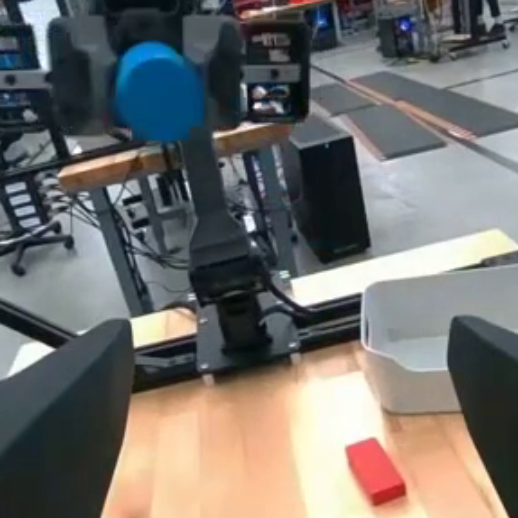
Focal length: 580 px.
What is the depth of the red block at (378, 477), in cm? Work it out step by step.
True size ≈ 5.6 cm
Edge pixels: (358, 444), (392, 499)
Apparent size = √((392 − 358)² + (499 − 444)²) = 65 px
Depth = focal length × true size ÷ apparent size = 580 × 5.6 ÷ 65 = 50.0 cm
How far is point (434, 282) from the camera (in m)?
0.623
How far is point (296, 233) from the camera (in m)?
2.725
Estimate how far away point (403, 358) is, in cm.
62.2
